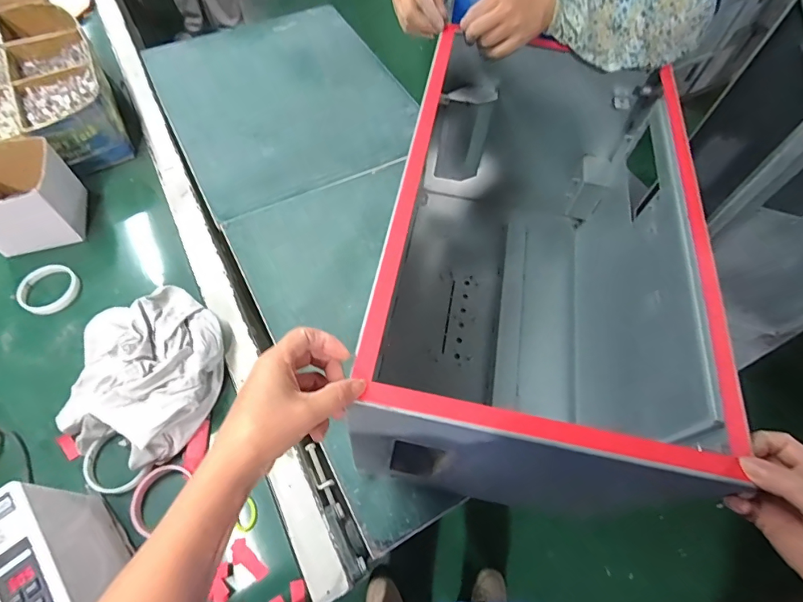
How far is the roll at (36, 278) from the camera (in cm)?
70.7
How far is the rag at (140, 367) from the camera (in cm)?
61.3
